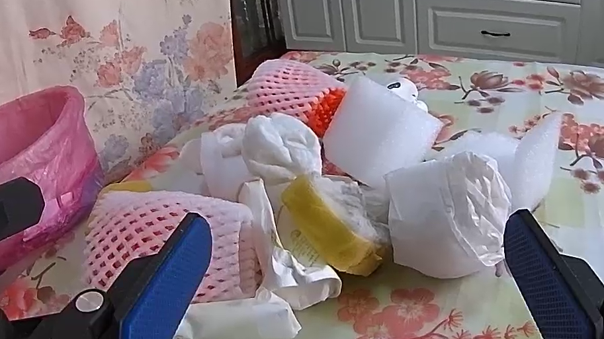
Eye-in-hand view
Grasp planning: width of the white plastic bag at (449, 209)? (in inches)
2.8 inches.
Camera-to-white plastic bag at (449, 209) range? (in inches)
8.3 inches.
